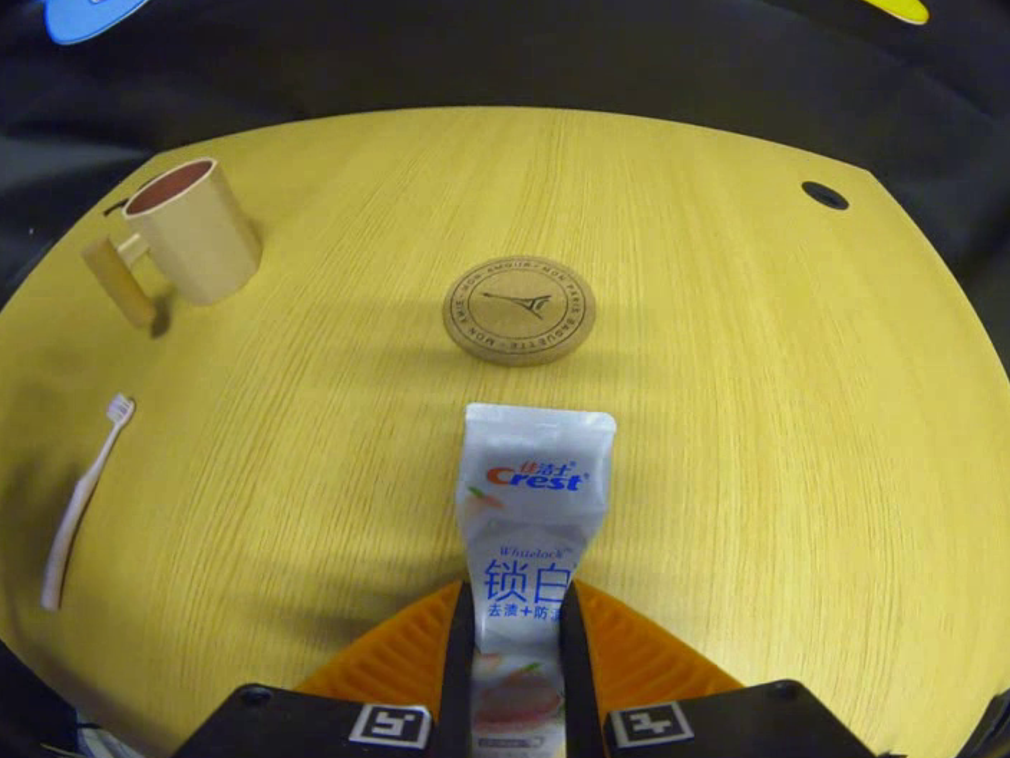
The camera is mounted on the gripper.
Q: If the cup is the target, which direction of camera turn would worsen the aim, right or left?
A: right
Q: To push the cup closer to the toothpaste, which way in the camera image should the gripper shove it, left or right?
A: right
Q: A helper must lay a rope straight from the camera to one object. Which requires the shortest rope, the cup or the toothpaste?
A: the toothpaste
